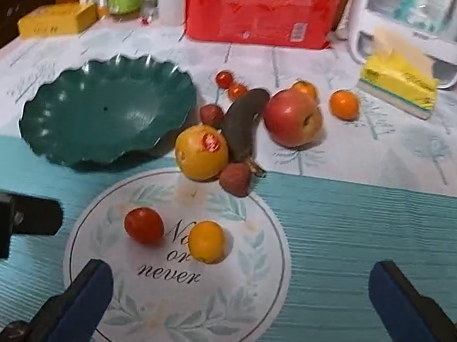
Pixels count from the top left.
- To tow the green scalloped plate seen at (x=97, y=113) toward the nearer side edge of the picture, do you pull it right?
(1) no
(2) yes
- 1
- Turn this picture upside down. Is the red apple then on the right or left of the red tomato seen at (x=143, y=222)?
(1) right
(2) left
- 2
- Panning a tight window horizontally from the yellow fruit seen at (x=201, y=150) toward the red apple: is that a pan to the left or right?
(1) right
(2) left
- 1
